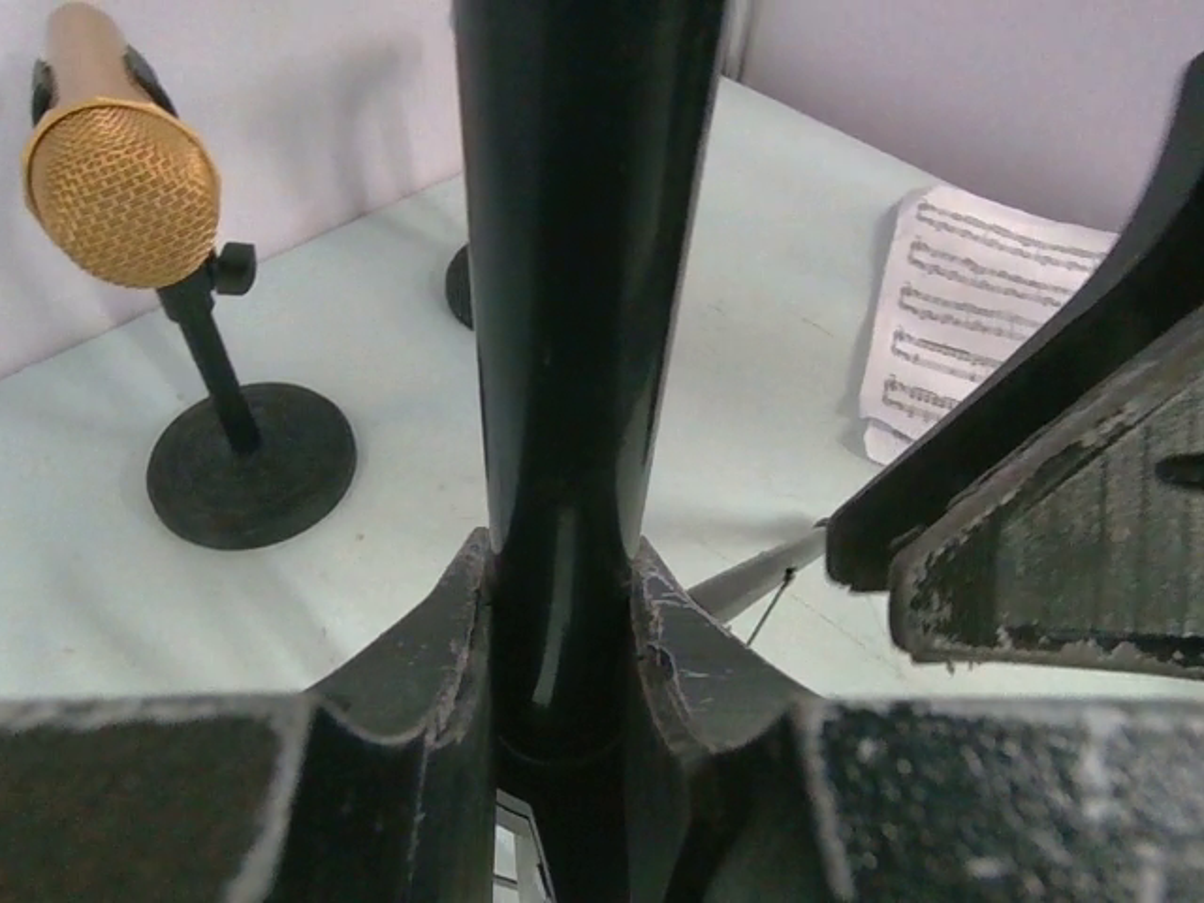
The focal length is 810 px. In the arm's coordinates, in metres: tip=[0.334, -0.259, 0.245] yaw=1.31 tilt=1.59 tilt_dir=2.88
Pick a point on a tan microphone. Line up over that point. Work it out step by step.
Tan microphone: pixel (117, 168)
Spot straight below the gripper: (555, 878)
Offset right in the image ~ -0.115 m
Offset up in the image ~ 0.103 m
Image right, in the arm's axes = (cos(yaw), sin(yaw)) = (cos(1.31), sin(1.31)) = (0.258, 0.966)
Image up, in the arm's axes = (-sin(yaw), cos(yaw)) = (-0.966, 0.258)
Move = offset right * image right + offset up * image up = -0.115 * (0.258, 0.966) + 0.103 * (-0.966, 0.258) = (-0.129, -0.085) m
Target = tip + move = (0.334, -0.259) + (-0.129, -0.085) = (0.205, -0.344) m
Length of the move = sqrt((-0.129)**2 + (-0.085)**2) = 0.154 m
Lined up to begin with (within 0.02 m)? 0.154 >= 0.02, so no
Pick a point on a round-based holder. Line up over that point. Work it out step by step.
Round-based holder: pixel (237, 499)
Spot straight below the gripper: (555, 878)
Offset right in the image ~ -0.173 m
Offset up in the image ~ 0.178 m
Image right, in the arm's axes = (cos(yaw), sin(yaw)) = (cos(1.31), sin(1.31)) = (0.258, 0.966)
Image up, in the arm's axes = (-sin(yaw), cos(yaw)) = (-0.966, 0.258)
Move = offset right * image right + offset up * image up = -0.173 * (0.258, 0.966) + 0.178 * (-0.966, 0.258) = (-0.217, -0.121) m
Target = tip + move = (0.334, -0.259) + (-0.217, -0.121) = (0.117, -0.380) m
Length of the move = sqrt((-0.217)**2 + (-0.121)**2) = 0.248 m
Lined up to begin with (within 0.02 m)? 0.248 >= 0.02, so no
